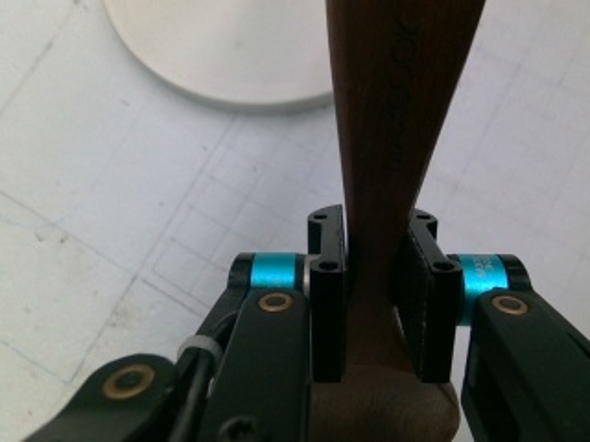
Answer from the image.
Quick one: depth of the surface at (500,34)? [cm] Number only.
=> 21.5
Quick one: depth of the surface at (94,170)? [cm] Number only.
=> 23.2
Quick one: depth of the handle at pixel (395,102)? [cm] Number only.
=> 6.6
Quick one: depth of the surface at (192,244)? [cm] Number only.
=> 21.7
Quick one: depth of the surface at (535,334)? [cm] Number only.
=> 5.8
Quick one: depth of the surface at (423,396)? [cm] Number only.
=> 9.5
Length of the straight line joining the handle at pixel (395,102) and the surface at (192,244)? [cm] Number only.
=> 16.9
